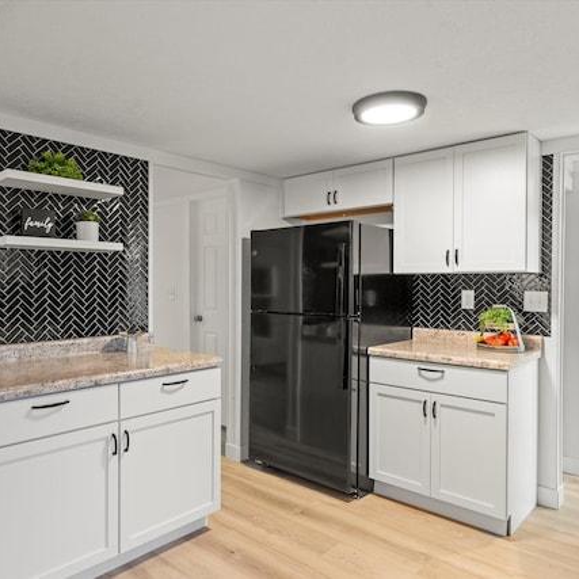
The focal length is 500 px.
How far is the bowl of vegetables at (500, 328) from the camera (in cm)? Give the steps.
Edge pixels: (475, 340), (523, 340)
Physical size ~ 28.8 cm
Size in the image = 523 - 475 = 48 px
Depth = focal length * physical size / size in the image = 500 * 28.8 / 48 = 300.0 cm
